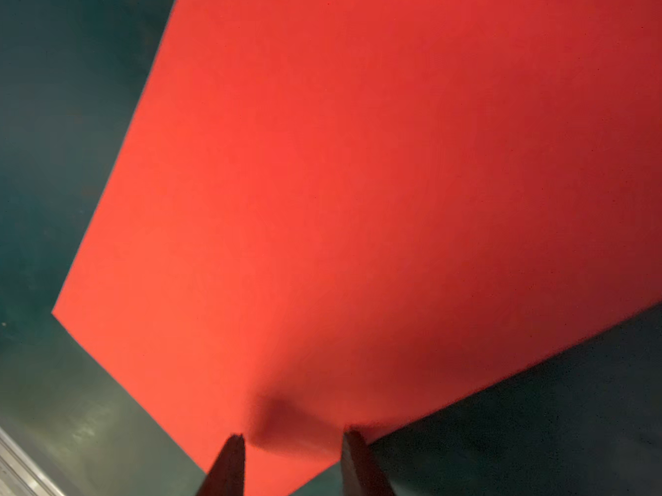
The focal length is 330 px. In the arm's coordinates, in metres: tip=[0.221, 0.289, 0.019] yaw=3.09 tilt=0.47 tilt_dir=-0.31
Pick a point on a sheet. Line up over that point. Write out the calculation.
Sheet: at (378, 220)
Going straight down, the gripper lands at: (297, 436)
Gap right in the picture ≈ 0.019 m
Gap up in the picture ≈ 0.064 m
Picture right, in the arm's axes = (cos(yaw), sin(yaw)) = (cos(3.09), sin(3.09)) = (-0.999, 0.052)
Picture up, in the arm's axes = (-sin(yaw), cos(yaw)) = (-0.052, -0.999)
Move = gap right * picture right + gap up * picture up = 0.019 * (-0.999, 0.052) + 0.064 * (-0.052, -0.999) = (-0.022, -0.063) m
Target = tip + move = (0.221, 0.289) + (-0.022, -0.063) = (0.199, 0.226) m
Length of the move = sqrt((-0.022)^2 + (-0.063)^2) = 0.067 m
Lined up already (within 0.02 m)? 0.067 >= 0.02, so no
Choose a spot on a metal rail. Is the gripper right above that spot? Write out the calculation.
Metal rail: at (18, 476)
Going straight down, the gripper lands at: (297, 436)
Gap right in the picture ≈ -0.238 m
Gap up in the picture ≈ -0.150 m
Picture right, in the arm's axes = (cos(yaw), sin(yaw)) = (cos(3.09), sin(3.09)) = (-0.999, 0.052)
Picture up, in the arm's axes = (-sin(yaw), cos(yaw)) = (-0.052, -0.999)
Move = gap right * picture right + gap up * picture up = -0.238 * (-0.999, 0.052) + (-0.150) * (-0.052, -0.999) = (0.246, 0.137) m
Target = tip + move = (0.221, 0.289) + (0.246, 0.137) = (0.467, 0.426) m
Length of the move = sqrt(0.246^2 + 0.137^2) = 0.282 m
Lined up (within 0.02 m)? 0.282 >= 0.02, so no
